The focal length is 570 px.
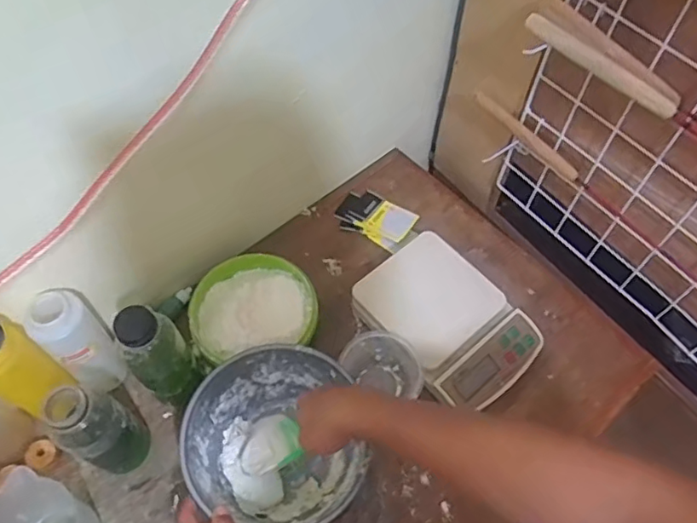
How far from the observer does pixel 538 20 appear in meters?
0.596

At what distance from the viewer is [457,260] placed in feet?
2.505

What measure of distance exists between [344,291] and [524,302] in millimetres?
250

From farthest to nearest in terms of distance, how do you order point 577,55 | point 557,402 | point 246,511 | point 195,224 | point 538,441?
point 195,224
point 557,402
point 246,511
point 577,55
point 538,441

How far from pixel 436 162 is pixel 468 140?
10.9 centimetres

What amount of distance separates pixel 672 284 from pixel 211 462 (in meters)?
0.599

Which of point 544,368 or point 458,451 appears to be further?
point 544,368

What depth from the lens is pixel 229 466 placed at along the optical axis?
66.3cm

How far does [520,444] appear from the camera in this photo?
382mm

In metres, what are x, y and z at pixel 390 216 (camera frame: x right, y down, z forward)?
(0.063, -0.066, 0.853)

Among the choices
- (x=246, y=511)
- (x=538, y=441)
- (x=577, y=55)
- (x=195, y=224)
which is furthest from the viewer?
(x=195, y=224)

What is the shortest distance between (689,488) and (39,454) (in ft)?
2.152

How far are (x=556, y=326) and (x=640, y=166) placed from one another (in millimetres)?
229

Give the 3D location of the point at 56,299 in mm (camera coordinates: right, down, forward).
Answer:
(-300, 39, 590)

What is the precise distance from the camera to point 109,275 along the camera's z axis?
0.710 m

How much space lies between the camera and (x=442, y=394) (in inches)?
27.42

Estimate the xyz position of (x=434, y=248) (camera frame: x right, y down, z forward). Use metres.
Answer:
(0.115, -0.018, 0.766)

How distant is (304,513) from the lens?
25.30 inches

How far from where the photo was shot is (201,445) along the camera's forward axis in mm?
640

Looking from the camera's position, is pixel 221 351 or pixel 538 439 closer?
pixel 538 439

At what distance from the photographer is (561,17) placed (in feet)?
1.997

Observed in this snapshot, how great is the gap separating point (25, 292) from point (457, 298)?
0.501 m

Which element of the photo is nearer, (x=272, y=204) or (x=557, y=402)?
(x=557, y=402)
